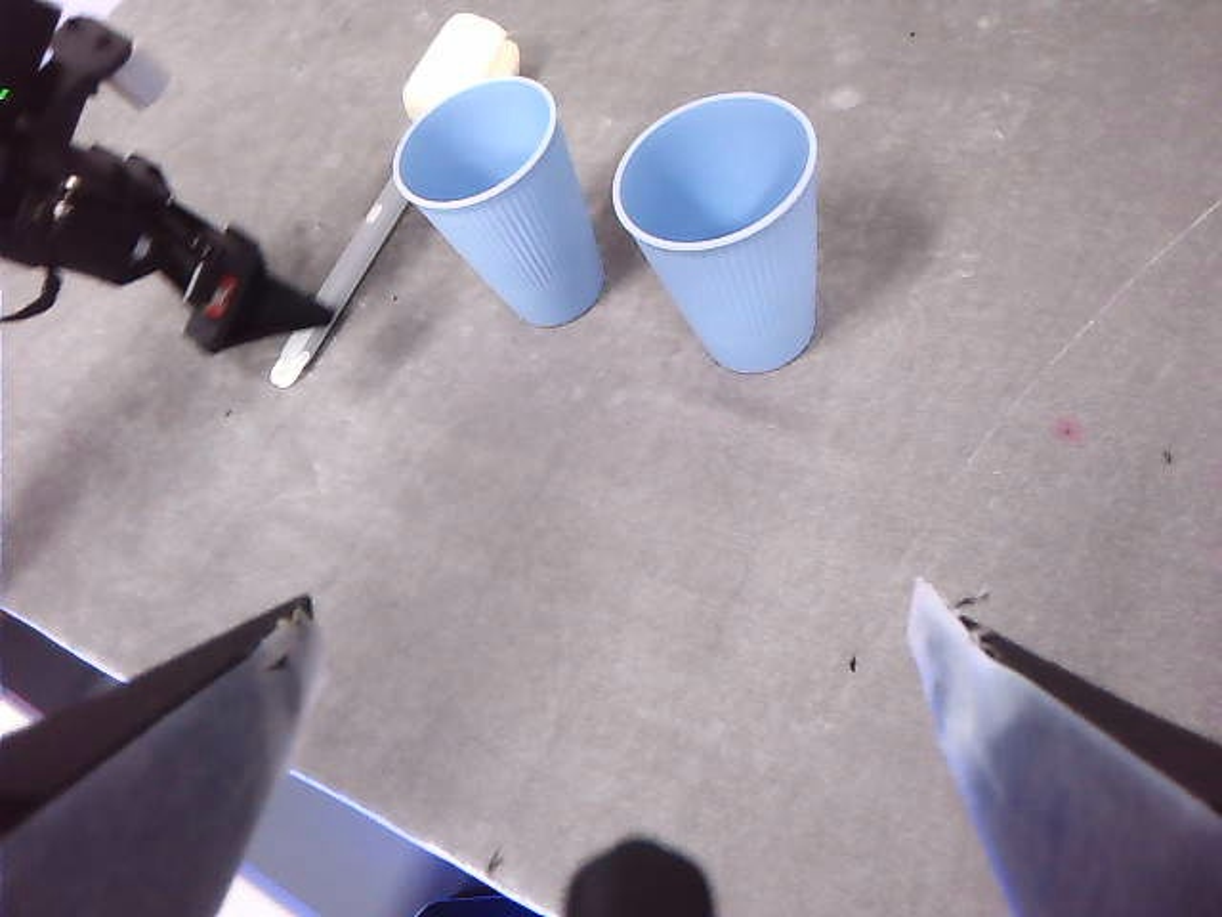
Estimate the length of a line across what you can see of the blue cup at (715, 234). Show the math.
Real size ≈ 11.4 cm
Opposite edges: (715, 96), (715, 358)
Size in pixels = 358 - 96 = 262 px
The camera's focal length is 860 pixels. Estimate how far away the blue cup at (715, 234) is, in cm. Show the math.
Depth = focal length · real size / size in pixels = 860 · 11.4 / 262 = 37.4 cm
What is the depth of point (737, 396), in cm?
41.4
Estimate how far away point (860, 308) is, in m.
0.416
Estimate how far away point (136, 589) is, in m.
0.475
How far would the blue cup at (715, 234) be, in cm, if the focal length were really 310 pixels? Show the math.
Depth = focal length · real size / size in pixels = 310 · 11.4 / 262 = 13.5 cm
